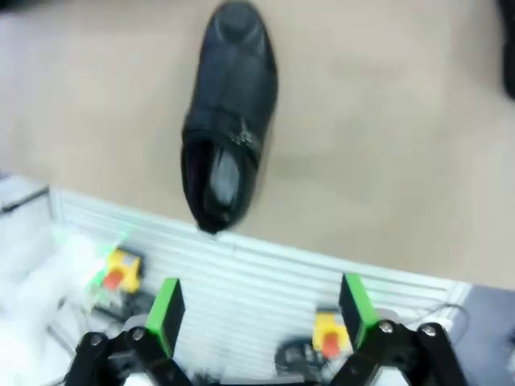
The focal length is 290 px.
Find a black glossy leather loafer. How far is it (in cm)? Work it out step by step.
Pixel: (235, 94)
Edges: (190, 108), (267, 126)
Size in the image = √((267 - 190)² + (126 - 108)²) = 79 px
Actual size ≈ 8.5 cm
Depth = focal length × actual size / size in the image = 290 × 8.5 / 79 = 31.2 cm
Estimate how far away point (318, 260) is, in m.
0.562
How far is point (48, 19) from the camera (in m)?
0.335
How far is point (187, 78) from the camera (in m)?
0.344
